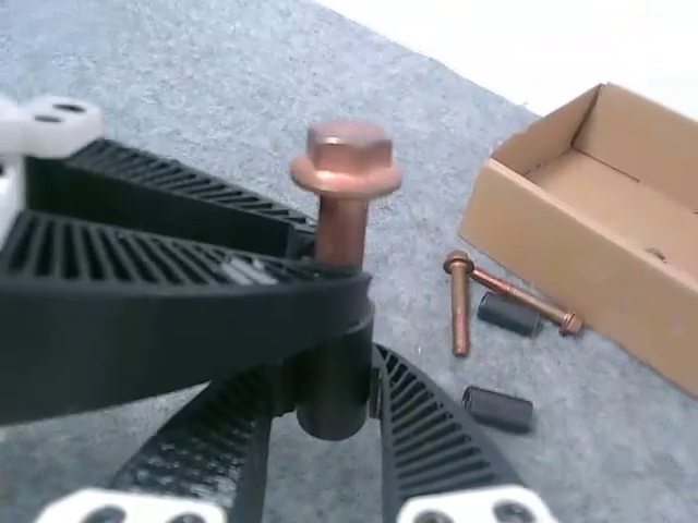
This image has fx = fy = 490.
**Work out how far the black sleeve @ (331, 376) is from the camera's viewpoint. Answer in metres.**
0.12 m

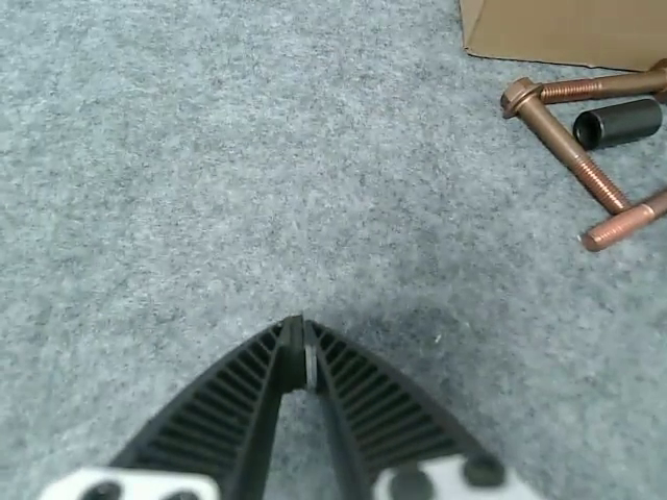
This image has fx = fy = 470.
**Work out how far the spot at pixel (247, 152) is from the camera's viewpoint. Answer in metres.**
0.21 m

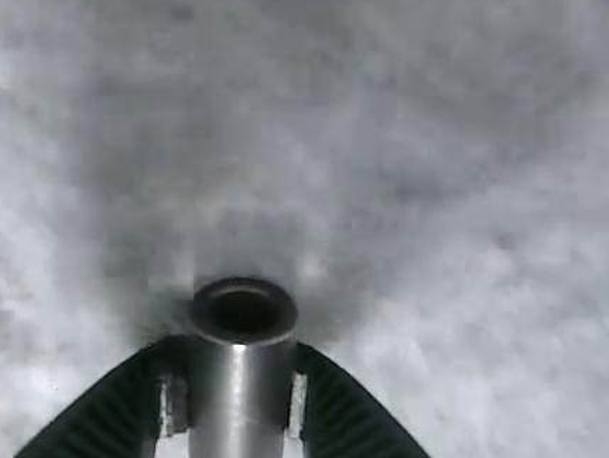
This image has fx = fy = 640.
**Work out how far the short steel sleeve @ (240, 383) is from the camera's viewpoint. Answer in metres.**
0.10 m

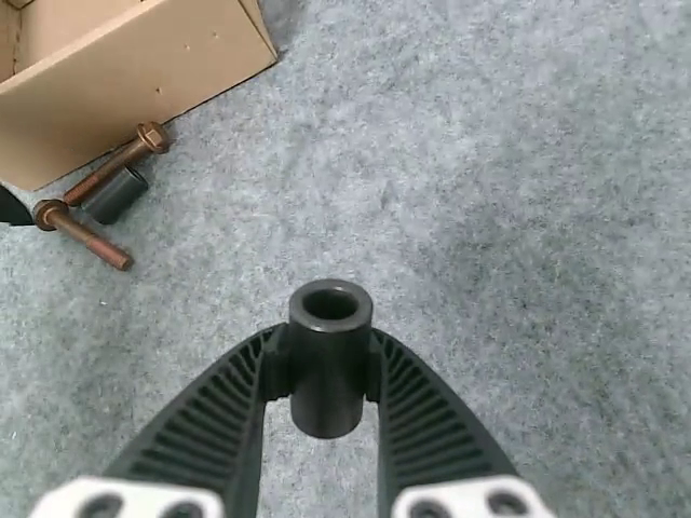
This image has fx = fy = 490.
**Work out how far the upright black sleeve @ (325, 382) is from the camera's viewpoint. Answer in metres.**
0.11 m

